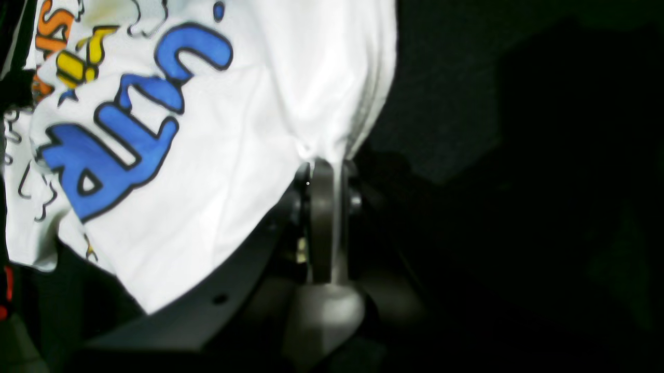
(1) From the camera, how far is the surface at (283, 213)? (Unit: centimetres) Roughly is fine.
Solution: 8
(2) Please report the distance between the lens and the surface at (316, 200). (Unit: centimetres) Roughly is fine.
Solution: 9
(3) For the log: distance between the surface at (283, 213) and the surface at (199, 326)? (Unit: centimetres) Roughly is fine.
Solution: 4
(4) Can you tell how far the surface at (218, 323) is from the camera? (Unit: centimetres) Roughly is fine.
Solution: 5
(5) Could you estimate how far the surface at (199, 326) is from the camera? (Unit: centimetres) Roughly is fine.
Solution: 5
